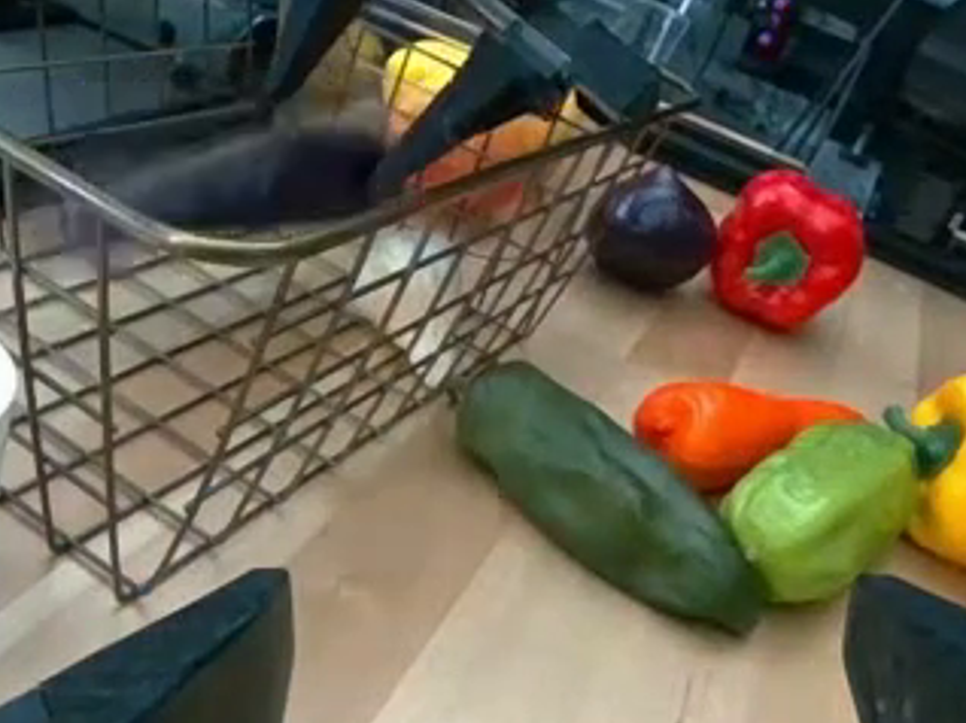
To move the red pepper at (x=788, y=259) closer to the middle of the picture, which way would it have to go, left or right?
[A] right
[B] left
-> [B]
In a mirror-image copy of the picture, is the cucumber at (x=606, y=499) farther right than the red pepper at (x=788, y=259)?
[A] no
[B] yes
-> [B]
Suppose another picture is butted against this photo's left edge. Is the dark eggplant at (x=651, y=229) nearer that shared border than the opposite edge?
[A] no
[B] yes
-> [A]
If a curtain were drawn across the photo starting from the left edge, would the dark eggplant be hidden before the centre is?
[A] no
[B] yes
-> [A]
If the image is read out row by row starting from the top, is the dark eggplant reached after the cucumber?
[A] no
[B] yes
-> [A]
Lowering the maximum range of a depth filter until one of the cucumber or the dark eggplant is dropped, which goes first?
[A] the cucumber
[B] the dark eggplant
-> [B]
